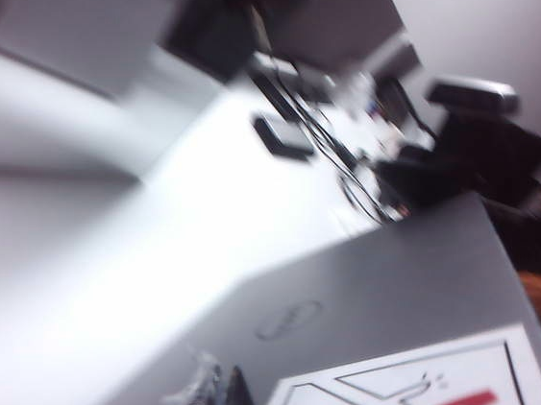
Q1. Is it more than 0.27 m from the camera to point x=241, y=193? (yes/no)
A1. Yes.

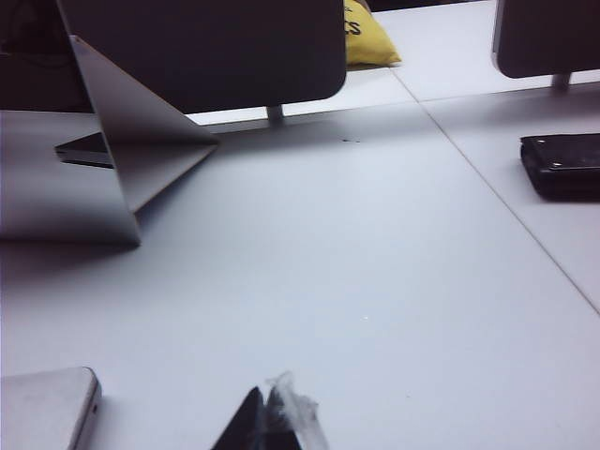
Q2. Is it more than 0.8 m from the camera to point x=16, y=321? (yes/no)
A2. No.

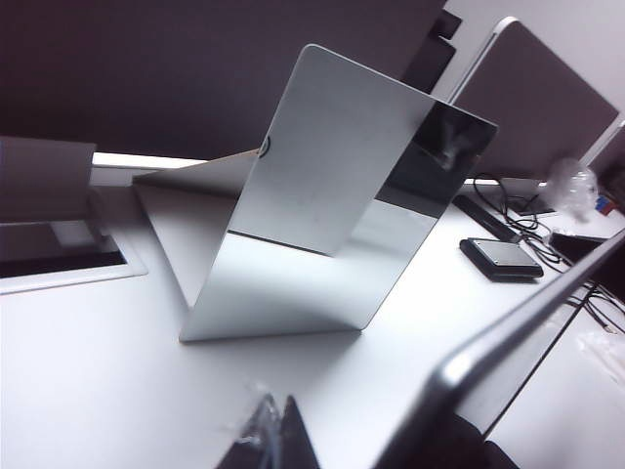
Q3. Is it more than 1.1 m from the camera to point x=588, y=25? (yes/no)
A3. Yes.

